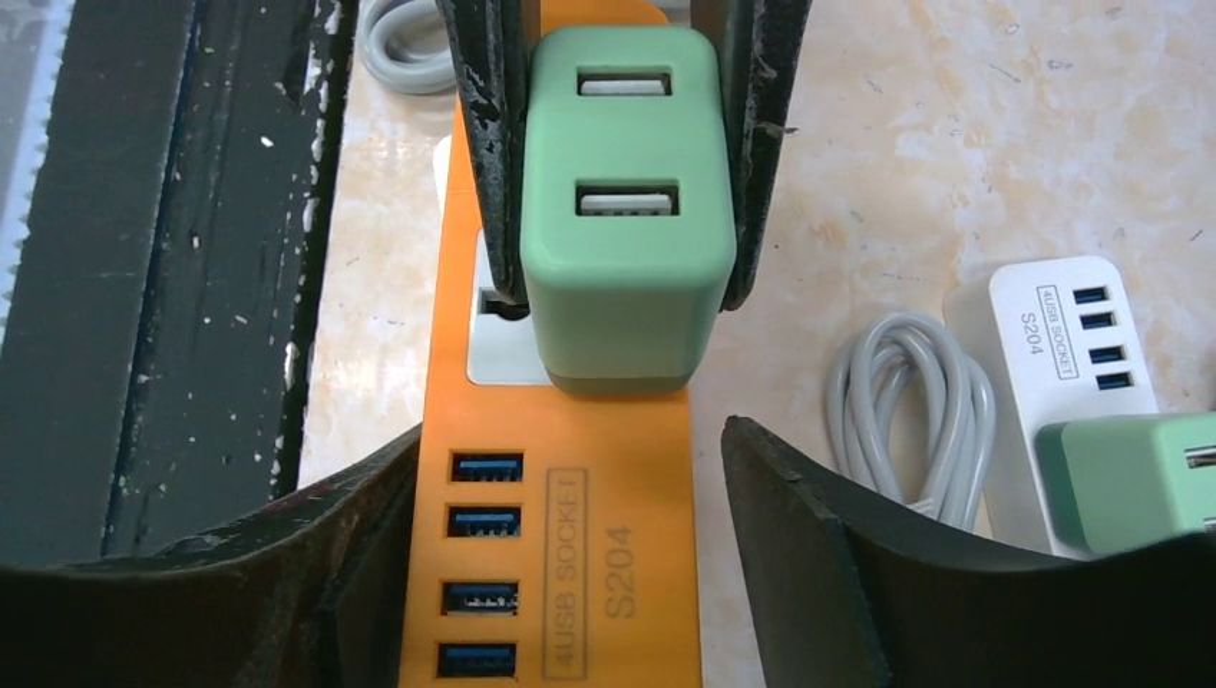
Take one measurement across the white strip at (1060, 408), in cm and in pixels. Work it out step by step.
Actual size ≈ 5.1 cm
Opposite edges: (1001, 422), (1152, 389)
Apparent size = √((1152 − 1001)² + (422 − 389)²) = 155 px
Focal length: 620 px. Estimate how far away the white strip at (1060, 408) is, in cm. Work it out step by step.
Distance = focal length × actual size / apparent size = 620 × 5.1 / 155 = 20.4 cm
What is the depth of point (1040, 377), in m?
0.213
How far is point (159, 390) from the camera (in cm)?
24.3
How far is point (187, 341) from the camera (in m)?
0.247
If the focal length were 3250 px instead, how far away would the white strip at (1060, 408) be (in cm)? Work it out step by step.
Distance = focal length × actual size / apparent size = 3250 × 5.1 / 155 = 106.9 cm
